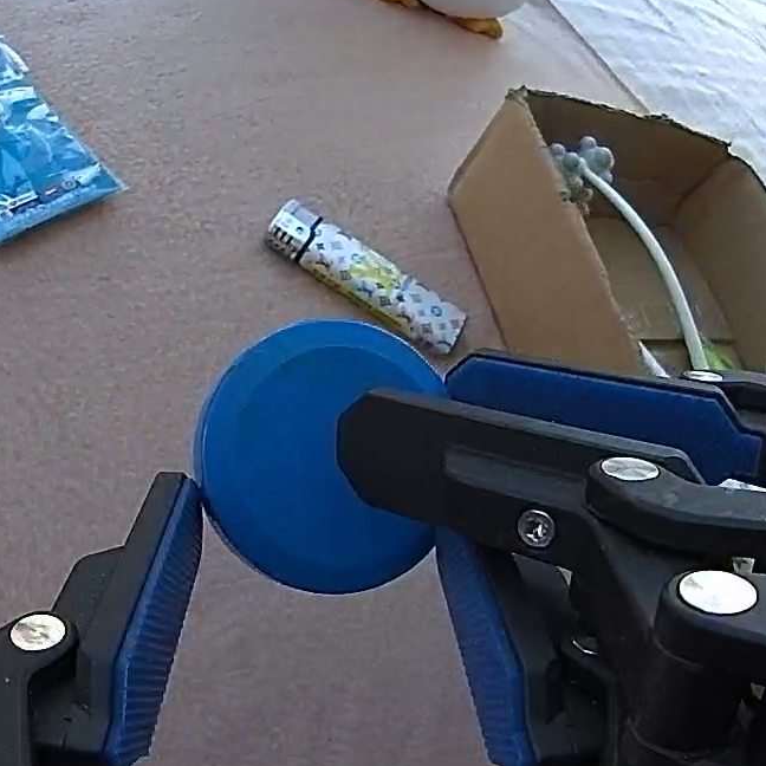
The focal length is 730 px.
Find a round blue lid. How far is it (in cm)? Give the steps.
Location: (279, 500)
Opposite edges: (306, 590), (327, 319)
Apparent size = sqrt((327 - 306)**2 + (590 - 319)**2) = 272 px
Actual size ~ 4.7 cm
Distance from the camera = focal length * actual size / apparent size = 730 * 4.7 / 272 = 12.6 cm
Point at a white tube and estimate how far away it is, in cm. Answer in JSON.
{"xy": [673, 287], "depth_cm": 26.2}
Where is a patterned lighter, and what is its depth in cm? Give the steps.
Location: (305, 239)
Opposite edges: (275, 218), (457, 338)
Apparent size = sqrt((457 - 275)**2 + (338 - 218)**2) = 218 px
Actual size ~ 8.1 cm
Distance from the camera = focal length * actual size / apparent size = 730 * 8.1 / 218 = 27.1 cm
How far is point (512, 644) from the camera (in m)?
0.08
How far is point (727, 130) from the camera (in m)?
0.54
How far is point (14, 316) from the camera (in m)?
0.22
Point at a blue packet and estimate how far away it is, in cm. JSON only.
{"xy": [10, 164], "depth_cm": 24.2}
